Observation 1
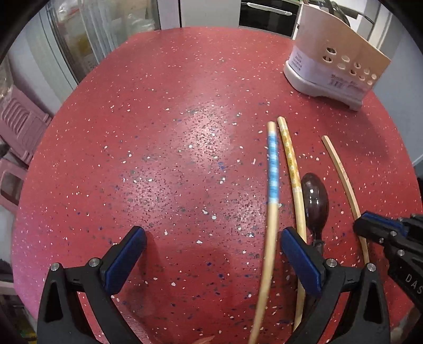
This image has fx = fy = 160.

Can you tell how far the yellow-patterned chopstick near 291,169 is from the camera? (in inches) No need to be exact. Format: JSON {"value_in": 5}
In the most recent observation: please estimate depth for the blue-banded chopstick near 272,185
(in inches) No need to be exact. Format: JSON {"value_in": 5}
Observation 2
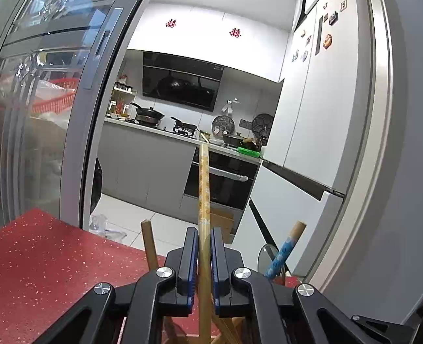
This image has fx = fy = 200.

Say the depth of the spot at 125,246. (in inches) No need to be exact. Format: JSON {"value_in": 16}
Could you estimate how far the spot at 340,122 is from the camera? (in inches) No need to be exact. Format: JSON {"value_in": 19}
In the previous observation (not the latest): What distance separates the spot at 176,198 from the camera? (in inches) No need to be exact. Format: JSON {"value_in": 5}
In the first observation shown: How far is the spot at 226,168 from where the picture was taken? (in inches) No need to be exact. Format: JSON {"value_in": 5}
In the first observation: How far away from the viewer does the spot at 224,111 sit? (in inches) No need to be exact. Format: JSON {"value_in": 6}
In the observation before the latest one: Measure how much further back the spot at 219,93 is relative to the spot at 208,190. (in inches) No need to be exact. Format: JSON {"value_in": 2}
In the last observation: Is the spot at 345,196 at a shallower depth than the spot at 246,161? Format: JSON {"value": true}
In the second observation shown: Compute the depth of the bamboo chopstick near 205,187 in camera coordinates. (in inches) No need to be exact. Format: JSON {"value_in": 6}
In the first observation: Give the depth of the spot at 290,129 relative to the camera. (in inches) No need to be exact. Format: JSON {"value_in": 6}
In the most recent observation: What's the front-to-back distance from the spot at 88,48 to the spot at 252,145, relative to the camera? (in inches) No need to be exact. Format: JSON {"value_in": 61}
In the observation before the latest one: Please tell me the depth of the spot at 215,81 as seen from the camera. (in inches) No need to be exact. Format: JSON {"value_in": 7}
